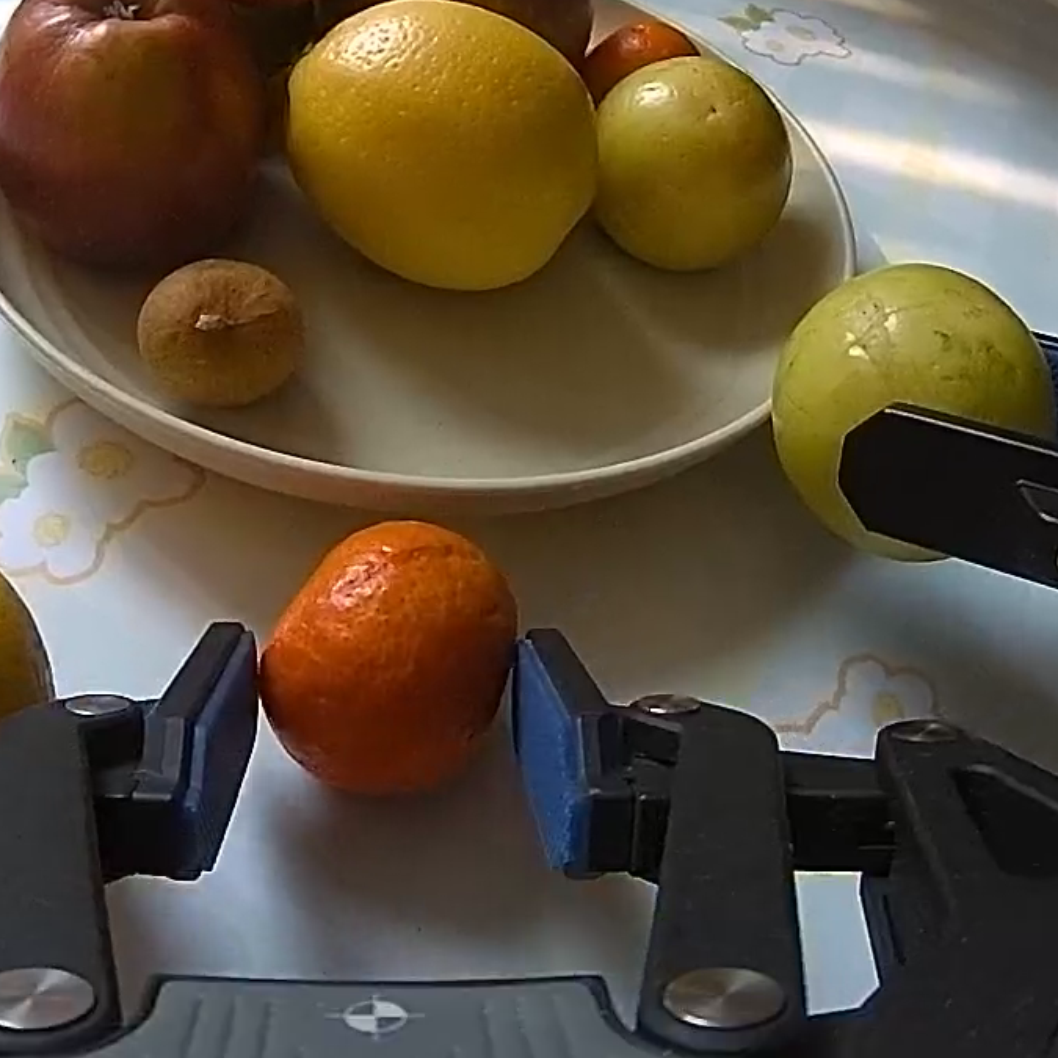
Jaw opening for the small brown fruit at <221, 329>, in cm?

Just about 2.9 centimeters.

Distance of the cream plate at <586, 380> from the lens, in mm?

It's 232 millimeters away.

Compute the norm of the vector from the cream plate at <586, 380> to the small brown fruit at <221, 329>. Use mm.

About 76 millimeters, straight-line.

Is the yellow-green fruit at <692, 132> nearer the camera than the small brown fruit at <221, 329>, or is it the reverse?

The small brown fruit is nearer the lens.

